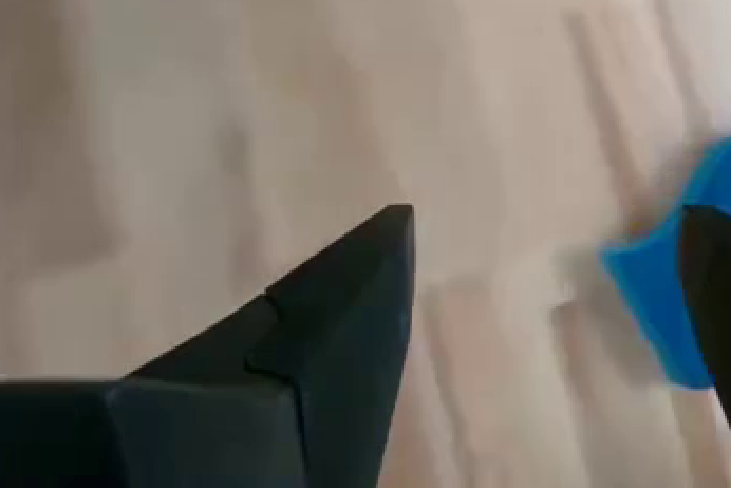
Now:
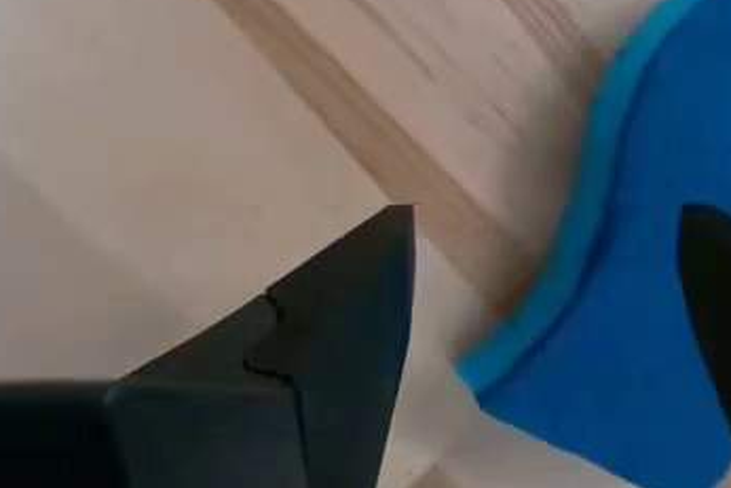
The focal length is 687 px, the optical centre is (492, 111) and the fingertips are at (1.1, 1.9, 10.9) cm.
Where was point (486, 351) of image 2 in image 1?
[626, 237]
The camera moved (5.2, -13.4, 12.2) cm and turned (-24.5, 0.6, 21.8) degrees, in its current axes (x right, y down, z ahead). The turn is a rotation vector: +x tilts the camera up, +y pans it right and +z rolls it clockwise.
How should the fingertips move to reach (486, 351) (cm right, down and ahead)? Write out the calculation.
In image 1: (626, 237)
Lens distortion: small
With the camera's turn undone = (626, 237) rotated by (24.5, -0.6, -21.8) degrees = (604, -115)
Parallax in y = -115 - 351 = -466 px
Pixels from centre = -115 - 111 = -226 px
Depth = (focal length * move down - pixels from centre * move ahead) / parallax = (687 * (-13.4) - (-226) * 12.2) / (-466) = (-9205.8 - (-2757.2)) / (-466) = -6448.6 / (-466) = 13.8 cm
Right of the camera = (x - centre x) * depth / focal length = (486 - 492) * 13.8 / 687 = -0.1 cm
Down from the camera = (y - centre y) * depth / focal length = (351 - 111) * 13.8 / 687 = 4.8 cm
Offset = (right, down, depth) - fingertips = (-0.1, 4.8, 13.8) - (1.1, 1.9, 10.9) = (-1.2, 2.9, 2.9) cm
Would closing now pinch that exact spot? no
